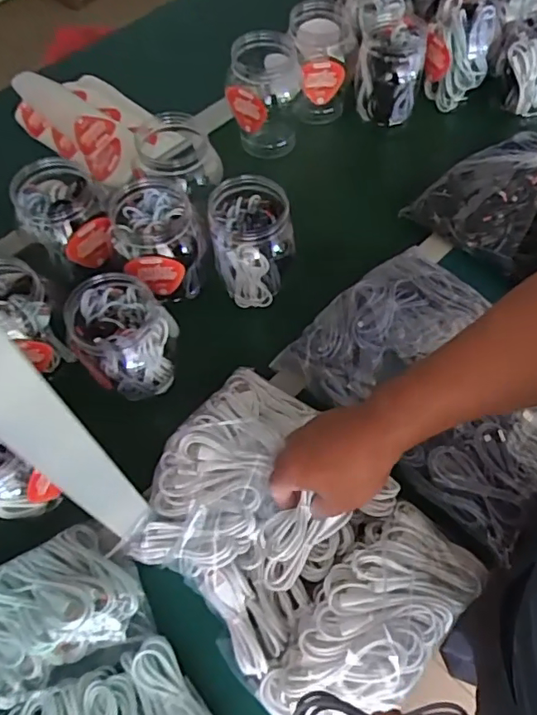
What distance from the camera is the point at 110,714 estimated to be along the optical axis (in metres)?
0.498

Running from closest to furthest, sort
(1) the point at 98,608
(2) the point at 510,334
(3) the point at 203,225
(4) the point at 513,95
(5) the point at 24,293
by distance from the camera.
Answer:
(2) the point at 510,334 < (1) the point at 98,608 < (5) the point at 24,293 < (3) the point at 203,225 < (4) the point at 513,95

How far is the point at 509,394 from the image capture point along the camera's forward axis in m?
0.396

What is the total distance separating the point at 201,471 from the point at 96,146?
0.554m

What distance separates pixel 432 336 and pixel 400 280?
0.100 meters

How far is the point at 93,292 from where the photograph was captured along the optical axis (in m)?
0.608

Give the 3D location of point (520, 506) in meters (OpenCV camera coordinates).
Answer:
(0.257, 0.151, 0.547)

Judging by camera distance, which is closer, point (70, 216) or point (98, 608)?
point (98, 608)

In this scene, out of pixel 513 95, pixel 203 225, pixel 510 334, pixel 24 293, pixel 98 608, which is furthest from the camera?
pixel 513 95

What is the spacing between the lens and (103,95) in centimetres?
93.2

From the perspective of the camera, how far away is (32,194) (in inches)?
27.68

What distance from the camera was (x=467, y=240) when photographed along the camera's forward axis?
2.483 ft

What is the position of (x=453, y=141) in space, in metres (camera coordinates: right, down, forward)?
(0.318, -0.369, 0.951)

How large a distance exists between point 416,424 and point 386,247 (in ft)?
2.262

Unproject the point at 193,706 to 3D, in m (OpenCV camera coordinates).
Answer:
(-0.067, 0.314, 0.490)

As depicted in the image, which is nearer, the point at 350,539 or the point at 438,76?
the point at 350,539

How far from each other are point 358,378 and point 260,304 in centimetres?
17.4

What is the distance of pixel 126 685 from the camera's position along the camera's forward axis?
0.521 meters

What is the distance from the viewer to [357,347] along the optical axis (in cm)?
66.4

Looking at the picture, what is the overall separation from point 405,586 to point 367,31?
780mm

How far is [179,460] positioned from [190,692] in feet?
0.721

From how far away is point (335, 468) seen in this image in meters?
0.463

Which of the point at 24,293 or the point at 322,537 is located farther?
the point at 24,293
